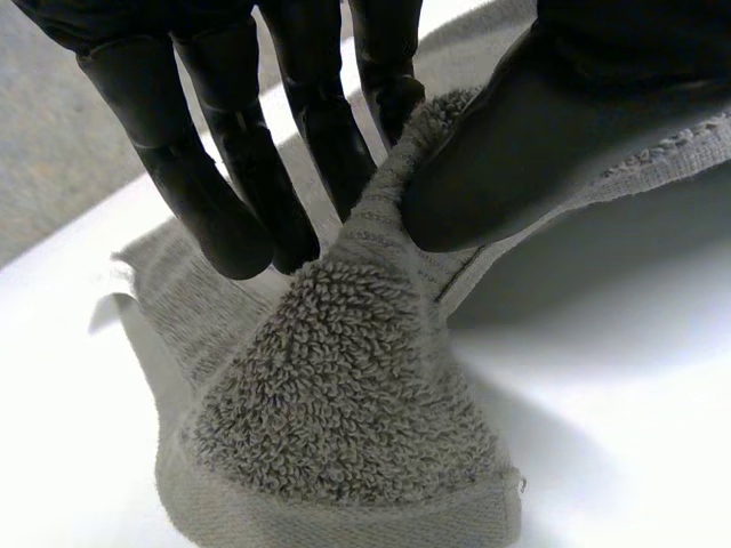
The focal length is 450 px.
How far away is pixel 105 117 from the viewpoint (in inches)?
21.70

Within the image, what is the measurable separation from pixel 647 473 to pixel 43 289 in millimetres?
485

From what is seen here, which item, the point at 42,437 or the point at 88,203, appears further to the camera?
the point at 88,203

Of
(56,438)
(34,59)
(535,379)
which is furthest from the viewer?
(34,59)

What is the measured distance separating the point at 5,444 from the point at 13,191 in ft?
1.274

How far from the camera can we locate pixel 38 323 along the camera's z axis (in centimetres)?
36.3

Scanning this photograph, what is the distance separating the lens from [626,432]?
0.467 ft

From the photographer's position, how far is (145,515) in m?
0.181

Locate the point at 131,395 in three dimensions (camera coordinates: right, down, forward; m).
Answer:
(-0.126, 0.064, 0.240)

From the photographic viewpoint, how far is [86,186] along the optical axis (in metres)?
0.562

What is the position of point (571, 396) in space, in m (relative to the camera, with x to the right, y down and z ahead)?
(0.072, 0.042, 0.157)

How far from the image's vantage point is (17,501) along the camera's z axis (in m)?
0.218

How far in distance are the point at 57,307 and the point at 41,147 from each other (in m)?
0.265

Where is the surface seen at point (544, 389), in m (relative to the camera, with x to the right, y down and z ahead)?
(0.064, 0.041, 0.162)

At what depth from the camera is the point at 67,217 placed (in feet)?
1.838

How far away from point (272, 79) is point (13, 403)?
0.533 m

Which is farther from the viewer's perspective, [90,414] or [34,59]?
[34,59]

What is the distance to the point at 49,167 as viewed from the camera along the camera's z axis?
53.4cm

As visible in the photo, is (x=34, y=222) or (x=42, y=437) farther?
(x=34, y=222)

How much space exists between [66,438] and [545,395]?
24.2cm

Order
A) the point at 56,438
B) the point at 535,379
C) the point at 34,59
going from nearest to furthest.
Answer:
the point at 535,379 < the point at 56,438 < the point at 34,59

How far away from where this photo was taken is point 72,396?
26.3 cm
